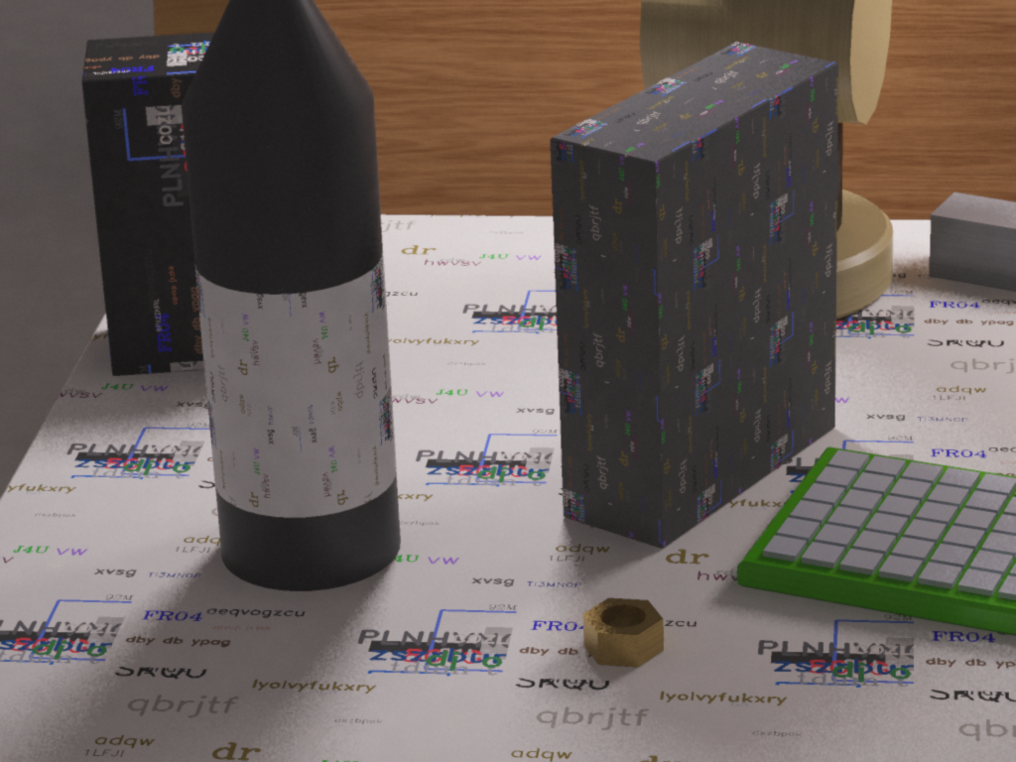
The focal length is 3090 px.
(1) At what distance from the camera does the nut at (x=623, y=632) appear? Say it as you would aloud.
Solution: Five feet
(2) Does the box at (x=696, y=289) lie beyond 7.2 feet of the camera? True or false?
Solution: False
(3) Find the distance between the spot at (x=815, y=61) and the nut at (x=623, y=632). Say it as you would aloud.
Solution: One foot
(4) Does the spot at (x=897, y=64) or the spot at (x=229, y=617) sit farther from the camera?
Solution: The spot at (x=897, y=64)
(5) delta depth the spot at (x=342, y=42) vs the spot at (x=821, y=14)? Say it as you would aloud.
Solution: Two feet
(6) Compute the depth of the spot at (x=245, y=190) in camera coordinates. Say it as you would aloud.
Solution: Five feet
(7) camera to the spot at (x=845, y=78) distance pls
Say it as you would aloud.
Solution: Five feet
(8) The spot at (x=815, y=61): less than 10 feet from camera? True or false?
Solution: True
